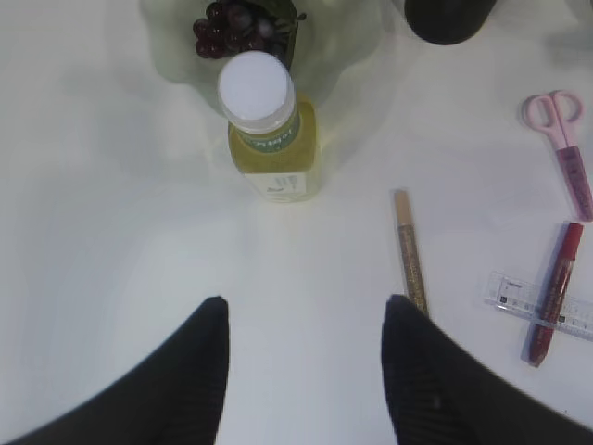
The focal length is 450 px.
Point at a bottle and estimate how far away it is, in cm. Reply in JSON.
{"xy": [272, 124], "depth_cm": 24.9}
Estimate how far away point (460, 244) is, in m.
0.414
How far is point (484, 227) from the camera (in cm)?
41.5
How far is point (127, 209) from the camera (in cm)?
44.4
